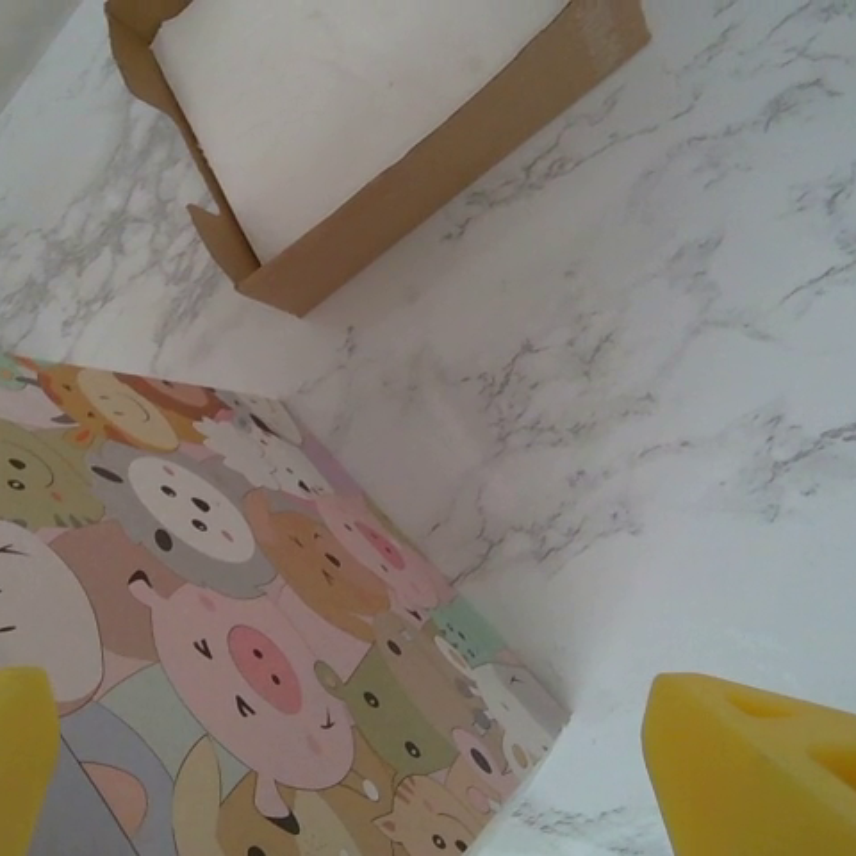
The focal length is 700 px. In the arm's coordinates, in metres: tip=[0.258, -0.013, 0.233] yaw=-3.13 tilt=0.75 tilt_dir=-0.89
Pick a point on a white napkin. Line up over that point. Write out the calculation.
White napkin: pixel (307, 97)
Where the gripper would land: (627, 587)
Offset right in the picture ≈ -0.138 m
Offset up in the picture ≈ 0.243 m
Picture right, in the arm's axes = (cos(yaw), sin(yaw)) = (cos(-3.13), sin(-3.13)) = (-1.000, -0.012)
Picture up, in the arm's axes = (-sin(yaw), cos(yaw)) = (0.012, -1.000)
Move = offset right · picture right + offset up · picture up = -0.138 · (-1.000, -0.012) + 0.243 · (0.012, -1.000) = (0.141, -0.241) m
New position = tip + move = (0.258, -0.013) + (0.141, -0.241) = (0.399, -0.254) m
Length of the move = √(0.141² + (-0.241)²) = 0.279 m
Lined up before the move (within 0.02 m)? 0.279 ≥ 0.02, so no
